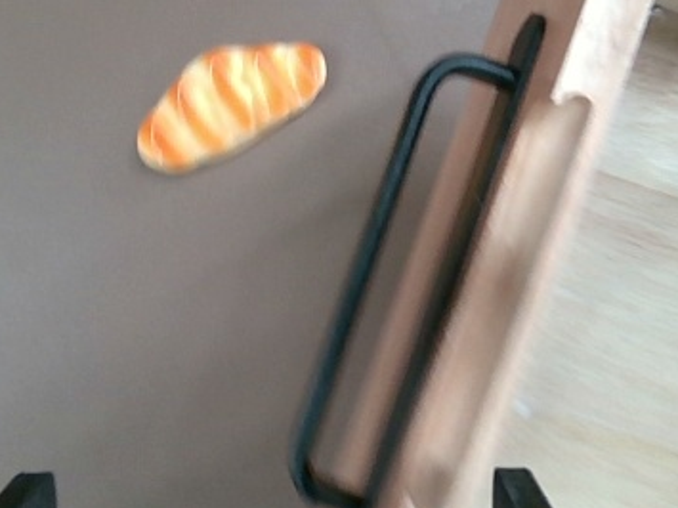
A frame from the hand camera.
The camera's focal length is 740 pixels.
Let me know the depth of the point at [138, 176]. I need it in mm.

485 millimetres

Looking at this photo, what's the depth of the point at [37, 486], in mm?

139 millimetres

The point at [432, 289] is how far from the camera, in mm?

221 millimetres

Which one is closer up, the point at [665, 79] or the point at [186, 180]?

the point at [665, 79]

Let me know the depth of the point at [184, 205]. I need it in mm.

489 millimetres

